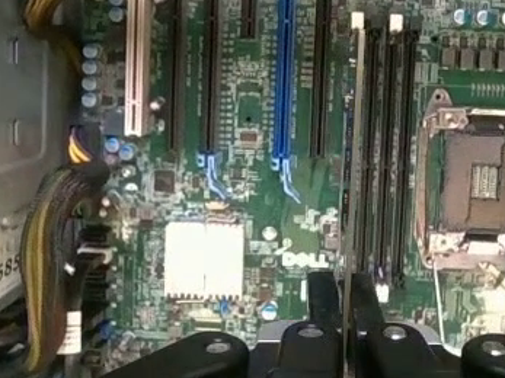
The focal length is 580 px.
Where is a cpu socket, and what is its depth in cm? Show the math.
Location: (486, 160)
Endpoints: (480, 262), (487, 108)
Apparent size = sqrt((487 - 480)^2 + (262 - 108)^2) = 154 px
Real size ≈ 8.7 cm
Depth = focal length * real size / apparent size = 580 * 8.7 / 154 = 32.8 cm
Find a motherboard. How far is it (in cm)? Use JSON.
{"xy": [317, 95], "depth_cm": 31.8}
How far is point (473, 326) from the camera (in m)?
0.328
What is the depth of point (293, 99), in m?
0.322
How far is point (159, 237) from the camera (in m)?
0.330
